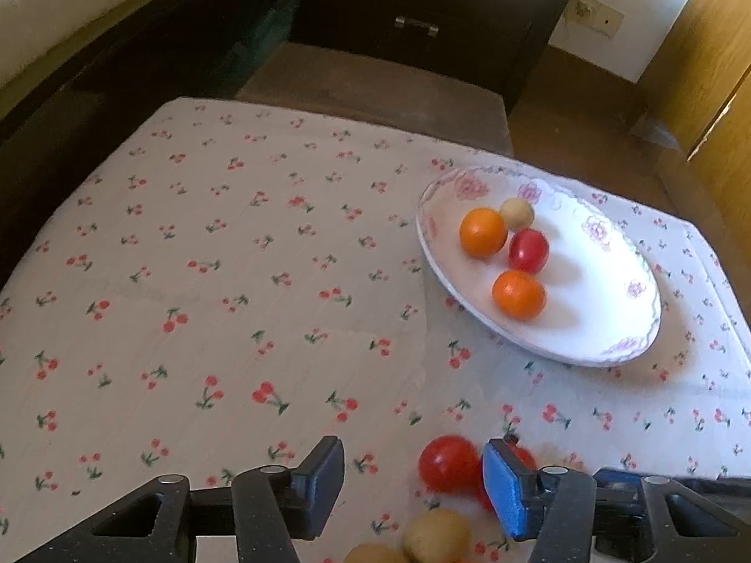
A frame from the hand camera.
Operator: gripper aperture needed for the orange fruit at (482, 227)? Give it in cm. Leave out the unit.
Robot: 3.4
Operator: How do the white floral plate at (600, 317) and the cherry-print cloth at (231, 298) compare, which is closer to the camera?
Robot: cherry-print cloth
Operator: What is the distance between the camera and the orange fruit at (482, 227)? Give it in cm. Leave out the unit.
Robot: 29.7
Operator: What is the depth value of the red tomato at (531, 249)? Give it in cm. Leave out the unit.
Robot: 30.7
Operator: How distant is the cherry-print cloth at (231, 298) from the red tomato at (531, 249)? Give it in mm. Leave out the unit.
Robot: 193
